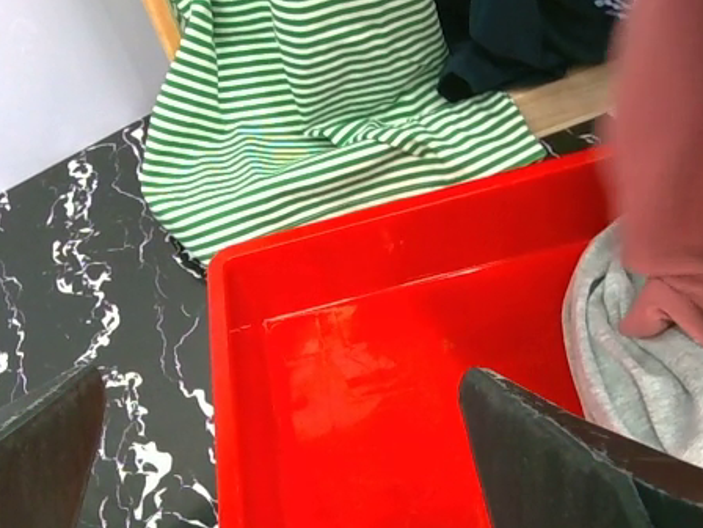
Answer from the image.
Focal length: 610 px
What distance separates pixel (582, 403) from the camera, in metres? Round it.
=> approx. 0.37 metres
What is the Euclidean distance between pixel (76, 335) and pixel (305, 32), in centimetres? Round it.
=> approx. 32 centimetres
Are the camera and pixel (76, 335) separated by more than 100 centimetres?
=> no
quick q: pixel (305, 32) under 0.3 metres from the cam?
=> no
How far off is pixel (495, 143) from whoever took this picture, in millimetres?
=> approx. 501 millimetres
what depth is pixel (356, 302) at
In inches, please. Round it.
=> approx. 19 inches
